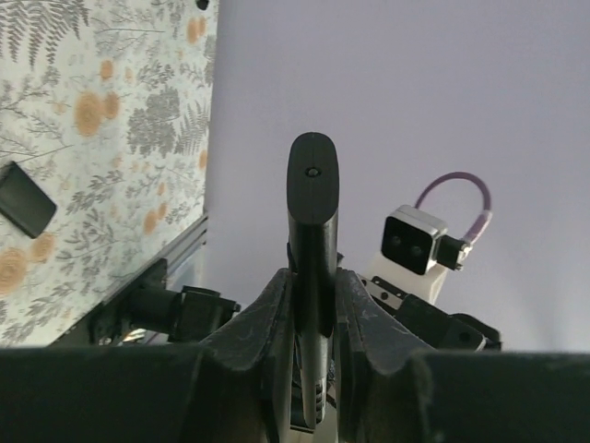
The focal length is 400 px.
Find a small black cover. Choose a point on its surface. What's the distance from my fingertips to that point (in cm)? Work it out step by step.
Where the fingertips would meet: at (318, 275), depth ≈ 14.9 cm
Small black cover: at (17, 197), depth ≈ 33.0 cm
Ahead = object depth − fingertip depth = 33.0 − 14.9 = 18.1 cm
Right of the fingertips ≈ -25.7 cm
Down from the fingertips ≈ -4.2 cm
Distance = √(ahead² + right² + down²) = √(18.1² + (-25.7)² + (-4.2)²) = 31.7 cm
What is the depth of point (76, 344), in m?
0.47
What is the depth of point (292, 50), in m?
0.74
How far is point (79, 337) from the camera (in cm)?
47.0
